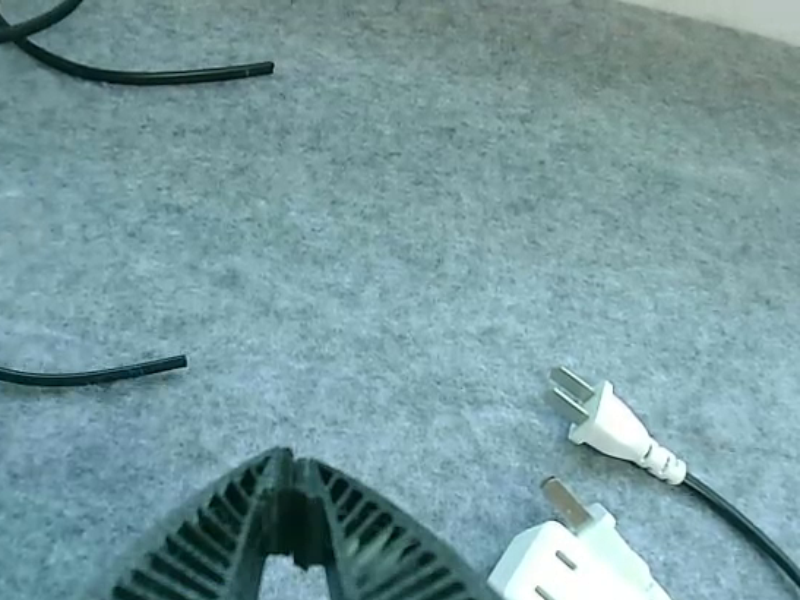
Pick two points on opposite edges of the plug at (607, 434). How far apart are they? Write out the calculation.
Real size ≈ 1.7 cm
Edge pixels: (594, 447), (632, 411)
Size in pixels = √((632 - 594)² + (447 - 411)²) = 52 px
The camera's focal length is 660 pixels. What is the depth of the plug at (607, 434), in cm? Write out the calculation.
Depth = focal length · real size / size in pixels = 660 · 1.7 / 52 = 21.6 cm
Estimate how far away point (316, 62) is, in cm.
31.4
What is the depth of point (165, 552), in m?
0.098
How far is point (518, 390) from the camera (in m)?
0.234
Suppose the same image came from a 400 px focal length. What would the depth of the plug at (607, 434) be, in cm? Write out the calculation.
Depth = focal length · real size / size in pixels = 400 · 1.7 / 52 = 13.1 cm
